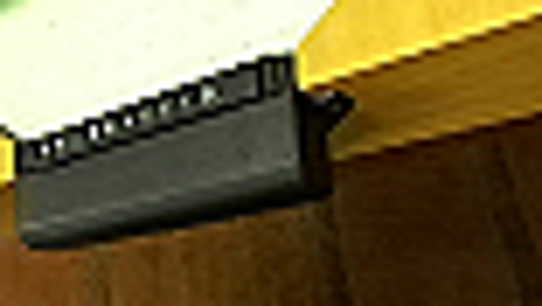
Q1. depth of point (455,246)
A1. 104.9 centimetres

Q2. Camera distance of point (31,149)?
A2. 42.7 centimetres

Q3. For this image, determine the depth of point (496,170).
A3. 103.1 centimetres

Q4. Camera distance of point (156,205)?
A4. 36.6 centimetres

Q5. What is the Euclidean distance between point (156,205) and point (323,232)?
A5. 85.4 centimetres

Q6. From the camera, how far is point (538,100)?
A6. 36.1 centimetres

